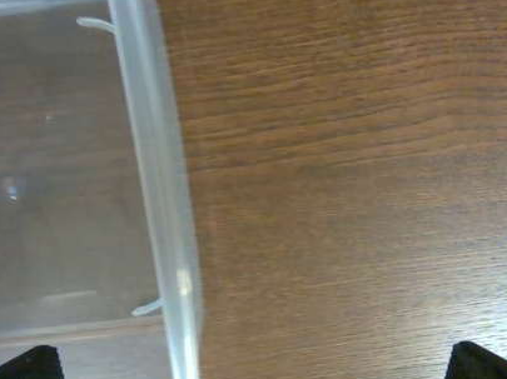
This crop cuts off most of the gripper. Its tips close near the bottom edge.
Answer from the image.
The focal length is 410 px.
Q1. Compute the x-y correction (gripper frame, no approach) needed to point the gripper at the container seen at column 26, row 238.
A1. left 12 centimeters; down 3 centimeters

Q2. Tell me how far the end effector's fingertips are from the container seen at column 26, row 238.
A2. around 17 centimeters

